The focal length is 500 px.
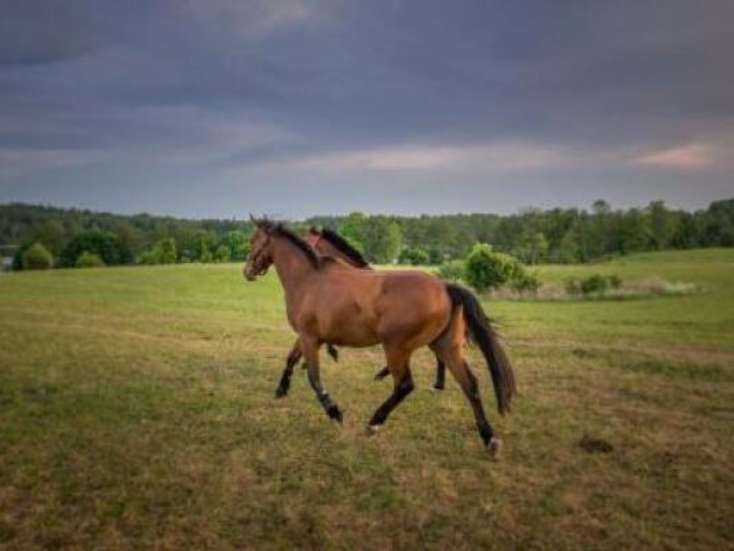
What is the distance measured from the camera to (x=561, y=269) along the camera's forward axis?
56498 mm

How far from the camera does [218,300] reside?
90.0ft

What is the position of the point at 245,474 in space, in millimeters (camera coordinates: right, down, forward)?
(-1261, 2069, 5198)

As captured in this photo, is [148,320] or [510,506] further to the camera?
[148,320]

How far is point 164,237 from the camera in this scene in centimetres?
7925

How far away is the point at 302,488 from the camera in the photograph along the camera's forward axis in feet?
16.2

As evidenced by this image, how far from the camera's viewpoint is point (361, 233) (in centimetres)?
7218

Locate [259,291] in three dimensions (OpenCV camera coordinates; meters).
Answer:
(-7.53, 1.12, 35.05)

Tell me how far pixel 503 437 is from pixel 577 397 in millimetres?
2493

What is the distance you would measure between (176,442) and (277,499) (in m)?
1.94

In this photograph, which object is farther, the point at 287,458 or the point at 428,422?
the point at 428,422

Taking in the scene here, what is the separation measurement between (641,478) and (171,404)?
6.24 metres

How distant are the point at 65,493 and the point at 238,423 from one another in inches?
88.7

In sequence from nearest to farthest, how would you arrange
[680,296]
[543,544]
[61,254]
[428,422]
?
[543,544], [428,422], [680,296], [61,254]

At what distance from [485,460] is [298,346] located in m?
3.15

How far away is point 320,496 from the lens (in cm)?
480

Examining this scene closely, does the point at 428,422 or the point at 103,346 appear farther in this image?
the point at 103,346

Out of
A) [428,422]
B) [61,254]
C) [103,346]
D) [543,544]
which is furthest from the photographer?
[61,254]

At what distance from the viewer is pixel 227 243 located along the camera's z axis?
75.5m

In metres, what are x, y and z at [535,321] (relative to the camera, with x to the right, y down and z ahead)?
(6.39, 1.76, 19.14)

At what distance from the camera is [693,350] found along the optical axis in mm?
12423

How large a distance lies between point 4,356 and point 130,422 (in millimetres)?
5655

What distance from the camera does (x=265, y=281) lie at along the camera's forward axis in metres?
42.1
